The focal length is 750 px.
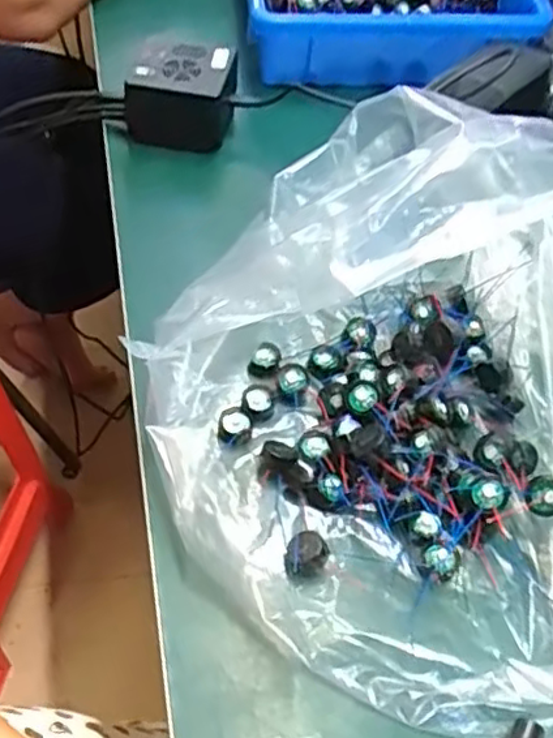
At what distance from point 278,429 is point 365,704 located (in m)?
0.174

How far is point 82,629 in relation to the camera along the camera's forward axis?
113.1 cm

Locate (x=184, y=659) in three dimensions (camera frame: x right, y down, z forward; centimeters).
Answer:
(-4.6, 14.8, 36.1)

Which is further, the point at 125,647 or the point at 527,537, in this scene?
the point at 125,647

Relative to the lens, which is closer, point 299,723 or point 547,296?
point 299,723

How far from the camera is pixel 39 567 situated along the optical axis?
1.204 meters

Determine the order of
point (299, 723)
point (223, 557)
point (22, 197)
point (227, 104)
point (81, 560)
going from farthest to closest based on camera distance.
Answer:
1. point (81, 560)
2. point (22, 197)
3. point (227, 104)
4. point (223, 557)
5. point (299, 723)

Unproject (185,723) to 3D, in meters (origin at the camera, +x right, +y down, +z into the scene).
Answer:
(-0.042, 0.169, 0.333)

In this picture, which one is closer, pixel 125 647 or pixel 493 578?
pixel 493 578

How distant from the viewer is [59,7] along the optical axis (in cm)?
82.9

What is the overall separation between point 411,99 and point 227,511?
0.303 metres

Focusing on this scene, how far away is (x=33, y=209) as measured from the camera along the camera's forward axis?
859mm

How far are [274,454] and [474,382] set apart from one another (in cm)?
13.9

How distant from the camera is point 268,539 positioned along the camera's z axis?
41.2 cm

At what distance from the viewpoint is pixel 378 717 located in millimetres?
352

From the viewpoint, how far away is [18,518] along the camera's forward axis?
3.474ft

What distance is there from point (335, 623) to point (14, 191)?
2.054 feet

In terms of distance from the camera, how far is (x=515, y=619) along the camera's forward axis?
390 millimetres

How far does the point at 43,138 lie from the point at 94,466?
70.1cm

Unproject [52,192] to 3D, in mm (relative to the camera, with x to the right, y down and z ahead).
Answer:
(-247, -187, 842)

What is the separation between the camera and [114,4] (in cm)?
87.8

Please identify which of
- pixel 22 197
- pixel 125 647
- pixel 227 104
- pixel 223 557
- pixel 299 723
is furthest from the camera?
pixel 125 647

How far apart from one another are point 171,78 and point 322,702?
1.635 feet
